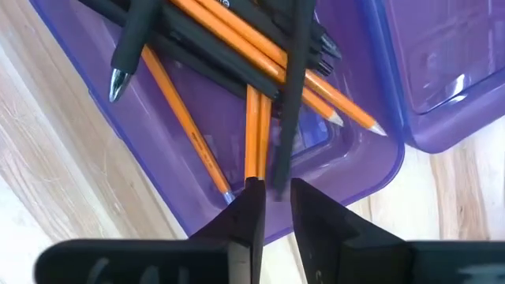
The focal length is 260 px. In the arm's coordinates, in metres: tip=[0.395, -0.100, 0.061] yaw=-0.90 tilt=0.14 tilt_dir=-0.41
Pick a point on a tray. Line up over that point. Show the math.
Tray: at (94, 79)
Going straight down, the gripper lands at: (261, 152)
Gap right in the picture ≈ -0.097 m
Gap up in the picture ≈ 0.041 m
Picture right, in the arm's axes = (cos(yaw), sin(yaw)) = (cos(-0.90), sin(-0.90)) = (0.622, -0.783)
Picture up, in the arm's axes = (-sin(yaw), cos(yaw)) = (0.783, 0.622)
Move = gap right × picture right + gap up × picture up = -0.097 × (0.622, -0.783) + 0.041 × (0.783, 0.622) = (-0.028, 0.101) m
Goal = tip + move = (0.395, -0.100) + (-0.028, 0.101) = (0.367, 0.001) m
Length of the move = √((-0.028)² + 0.101²) = 0.105 m
Lined up before the move (within 0.02 m)? 0.105 ≥ 0.02, so no
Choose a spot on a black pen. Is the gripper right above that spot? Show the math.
Black pen: at (293, 87)
Going straight down, the gripper lands at: (261, 152)
Gap right in the picture ≈ 0.014 m
Gap up in the picture ≈ 0.039 m
Picture right, in the arm's axes = (cos(yaw), sin(yaw)) = (cos(-0.90), sin(-0.90)) = (0.622, -0.783)
Picture up, in the arm's axes = (-sin(yaw), cos(yaw)) = (0.783, 0.622)
Move = gap right × picture right + gap up × picture up = 0.014 × (0.622, -0.783) + 0.039 × (0.783, 0.622) = (0.039, 0.013) m
Goal = tip + move = (0.395, -0.100) + (0.039, 0.013) = (0.434, -0.087) m
Length of the move = √(0.039² + 0.013²) = 0.041 m
Lined up (within 0.02 m)? 0.041 ≥ 0.02, so no
